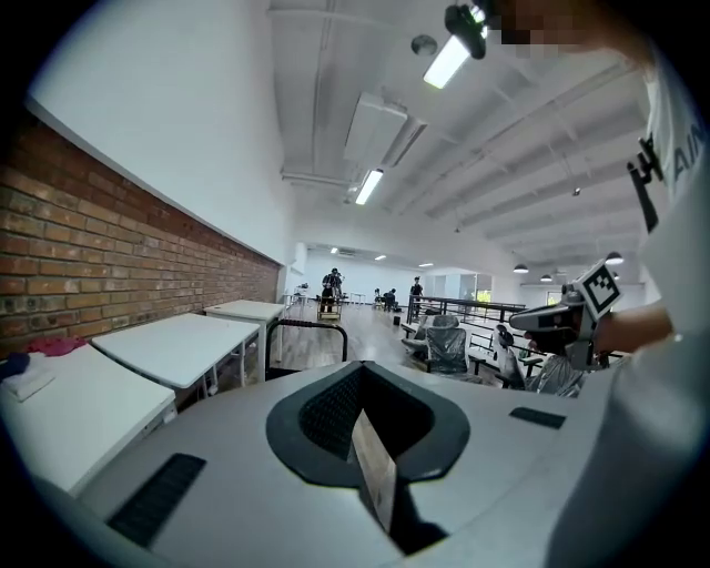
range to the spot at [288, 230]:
358 cm
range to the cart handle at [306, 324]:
102 cm
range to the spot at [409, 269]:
562 cm
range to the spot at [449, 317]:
200 cm
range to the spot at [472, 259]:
485 cm
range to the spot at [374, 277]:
543 cm
